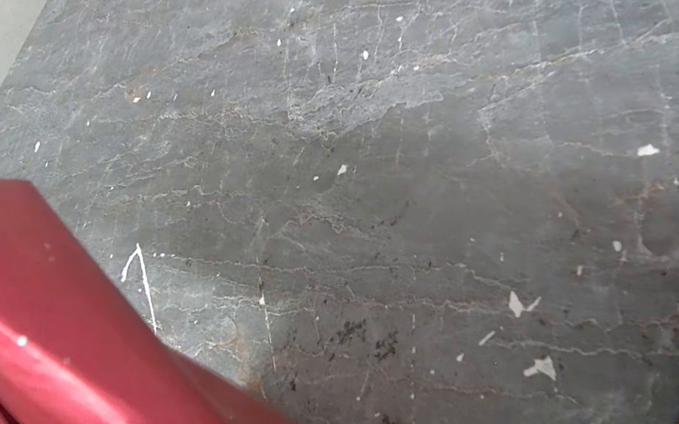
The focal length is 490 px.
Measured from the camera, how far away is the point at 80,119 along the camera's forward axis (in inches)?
16.72

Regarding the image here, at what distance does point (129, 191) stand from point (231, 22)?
0.14 metres

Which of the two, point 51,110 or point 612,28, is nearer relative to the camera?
point 612,28

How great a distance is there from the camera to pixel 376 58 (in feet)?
0.93

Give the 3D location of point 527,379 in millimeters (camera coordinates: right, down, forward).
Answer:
(71, 60, 187)

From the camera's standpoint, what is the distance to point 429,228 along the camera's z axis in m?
0.23

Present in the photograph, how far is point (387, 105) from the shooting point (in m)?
0.27

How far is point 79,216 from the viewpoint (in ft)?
1.22

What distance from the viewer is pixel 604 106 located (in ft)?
0.69

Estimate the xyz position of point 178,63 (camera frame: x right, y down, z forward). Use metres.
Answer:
(-0.126, -0.107, 0.381)

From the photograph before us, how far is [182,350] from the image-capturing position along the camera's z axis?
274 mm

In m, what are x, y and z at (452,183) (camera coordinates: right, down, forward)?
(0.052, -0.012, 0.232)

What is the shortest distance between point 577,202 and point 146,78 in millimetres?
332

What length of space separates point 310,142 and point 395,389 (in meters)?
0.14

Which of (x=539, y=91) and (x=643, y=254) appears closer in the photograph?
(x=643, y=254)

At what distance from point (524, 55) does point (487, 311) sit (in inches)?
4.64

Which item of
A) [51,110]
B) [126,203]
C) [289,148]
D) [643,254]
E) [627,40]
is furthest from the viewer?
[51,110]

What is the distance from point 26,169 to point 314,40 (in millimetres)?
302

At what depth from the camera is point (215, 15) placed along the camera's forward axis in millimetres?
379

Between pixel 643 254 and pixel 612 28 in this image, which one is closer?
pixel 643 254

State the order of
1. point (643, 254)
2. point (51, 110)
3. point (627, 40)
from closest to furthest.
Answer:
point (643, 254) < point (627, 40) < point (51, 110)

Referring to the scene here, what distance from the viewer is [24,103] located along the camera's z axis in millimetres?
491
